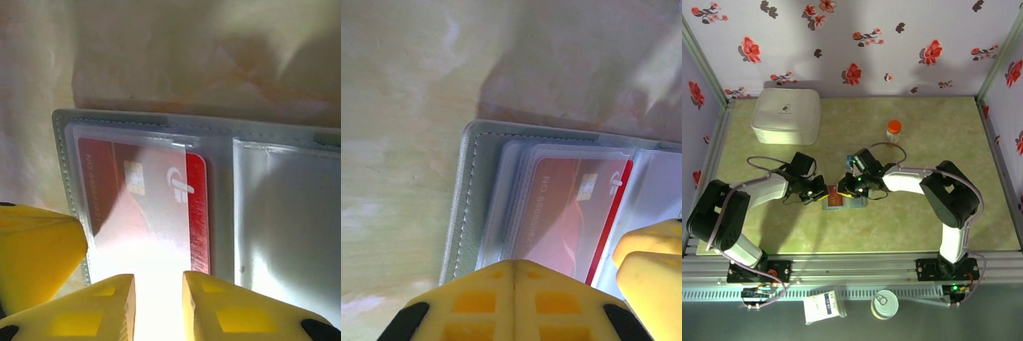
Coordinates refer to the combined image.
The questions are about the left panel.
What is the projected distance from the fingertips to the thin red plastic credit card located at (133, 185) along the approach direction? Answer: 2.3 cm
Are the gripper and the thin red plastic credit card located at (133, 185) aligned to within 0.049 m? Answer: yes
